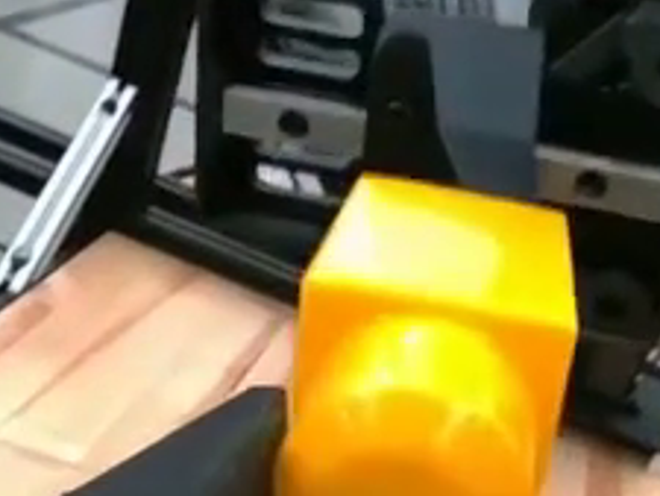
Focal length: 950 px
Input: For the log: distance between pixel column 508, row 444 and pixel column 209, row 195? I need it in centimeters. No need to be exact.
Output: 13 centimeters
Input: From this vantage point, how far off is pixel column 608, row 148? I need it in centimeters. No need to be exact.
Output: It's about 18 centimeters away.
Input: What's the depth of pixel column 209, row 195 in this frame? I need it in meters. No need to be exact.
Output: Approximately 0.21 meters.
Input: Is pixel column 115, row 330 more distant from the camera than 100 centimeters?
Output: no
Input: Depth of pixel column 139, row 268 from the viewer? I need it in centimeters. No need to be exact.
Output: I'd say 67 centimeters.
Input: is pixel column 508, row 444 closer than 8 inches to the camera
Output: yes
